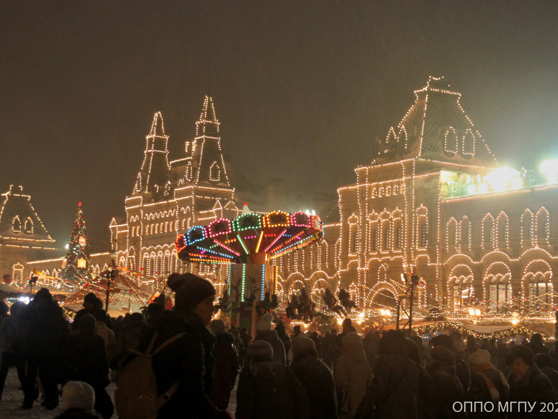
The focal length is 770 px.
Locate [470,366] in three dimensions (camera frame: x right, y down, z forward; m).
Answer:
(1.85, 1.52, 7.40)

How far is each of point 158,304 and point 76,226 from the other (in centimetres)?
5510

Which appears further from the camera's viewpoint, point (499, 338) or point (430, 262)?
point (430, 262)

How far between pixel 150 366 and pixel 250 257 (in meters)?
26.0

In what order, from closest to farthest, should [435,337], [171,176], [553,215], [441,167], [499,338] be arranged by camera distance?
[435,337] → [499,338] → [553,215] → [441,167] → [171,176]

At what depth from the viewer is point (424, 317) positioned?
3461 cm

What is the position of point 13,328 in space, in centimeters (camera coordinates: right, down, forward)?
(-382, 171, 1097)

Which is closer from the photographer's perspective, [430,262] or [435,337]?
[435,337]

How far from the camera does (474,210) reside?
134ft

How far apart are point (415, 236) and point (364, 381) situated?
36874 mm

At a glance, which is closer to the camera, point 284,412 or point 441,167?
point 284,412

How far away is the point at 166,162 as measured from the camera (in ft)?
245

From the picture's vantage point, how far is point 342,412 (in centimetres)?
750

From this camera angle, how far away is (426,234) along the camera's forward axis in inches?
1704

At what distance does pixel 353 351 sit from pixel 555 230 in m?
31.5

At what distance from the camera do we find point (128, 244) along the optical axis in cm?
7234

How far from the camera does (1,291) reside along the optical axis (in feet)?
82.4

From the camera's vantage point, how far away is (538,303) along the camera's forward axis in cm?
3427

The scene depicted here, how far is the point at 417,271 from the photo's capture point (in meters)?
42.8

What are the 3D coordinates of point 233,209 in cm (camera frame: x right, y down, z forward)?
(-370, 0, 6251)

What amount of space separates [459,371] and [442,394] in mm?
1901

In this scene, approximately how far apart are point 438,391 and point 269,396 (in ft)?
6.37

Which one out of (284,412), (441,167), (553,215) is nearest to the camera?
(284,412)
